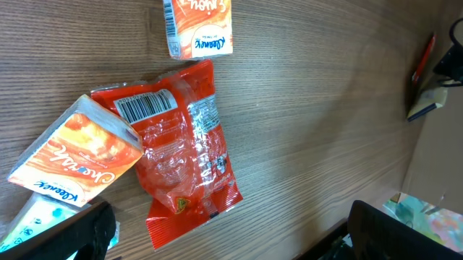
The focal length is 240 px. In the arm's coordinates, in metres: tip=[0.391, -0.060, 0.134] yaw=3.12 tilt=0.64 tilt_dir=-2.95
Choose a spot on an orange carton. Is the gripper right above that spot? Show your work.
Orange carton: at (85, 150)
Going straight down, the gripper lands at: (144, 134)
Error right in the picture: about -0.041 m
Error up in the picture: about 0.000 m
Picture right, in the arm's axes = (cos(yaw), sin(yaw)) = (cos(3.12), sin(3.12)) = (-1.000, 0.022)
Picture up, in the arm's axes = (-sin(yaw), cos(yaw)) = (-0.022, -1.000)
Move = error right * picture right + error up * picture up = -0.041 * (-1.000, 0.022) + 0.000 * (-0.022, -1.000) = (0.041, -0.001) m
New position = tip + move = (0.391, -0.060) + (0.041, -0.001) = (0.432, -0.061) m
Length of the move = sqrt(0.041^2 + (-0.001)^2) = 0.041 m
Lined up (within 0.02 m)? 0.041 >= 0.02, so no
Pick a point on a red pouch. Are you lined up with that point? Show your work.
Red pouch: at (168, 107)
Going straight down, the gripper lands at: (144, 134)
Error right in the picture: about 0.022 m
Error up in the picture: about 0.018 m
Picture right, in the arm's axes = (cos(yaw), sin(yaw)) = (cos(3.12), sin(3.12)) = (-1.000, 0.022)
Picture up, in the arm's axes = (-sin(yaw), cos(yaw)) = (-0.022, -1.000)
Move = error right * picture right + error up * picture up = 0.022 * (-1.000, 0.022) + 0.018 * (-0.022, -1.000) = (-0.022, -0.018) m
New position = tip + move = (0.391, -0.060) + (-0.022, -0.018) = (0.369, -0.078) m
Length of the move = sqrt((-0.022)^2 + (-0.018)^2) = 0.028 m
Lined up (within 0.02 m)? 0.028 >= 0.02, so no
